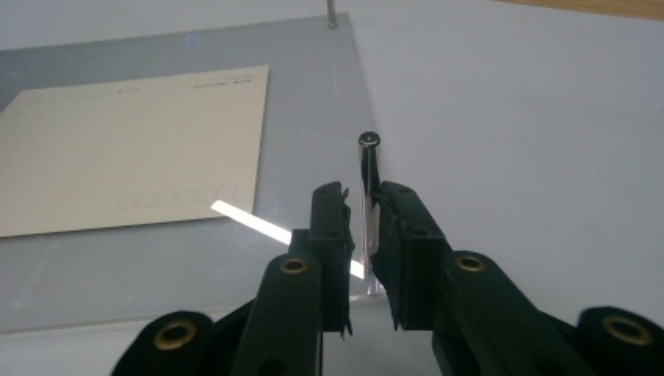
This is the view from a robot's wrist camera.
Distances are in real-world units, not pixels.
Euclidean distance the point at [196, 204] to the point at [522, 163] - 6.7 in
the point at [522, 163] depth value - 7.0 in
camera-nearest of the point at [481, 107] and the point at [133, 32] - The point at [481, 107]
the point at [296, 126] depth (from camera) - 8.2 in
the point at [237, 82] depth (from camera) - 9.6 in
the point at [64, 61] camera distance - 11.0 in
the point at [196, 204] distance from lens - 6.8 in
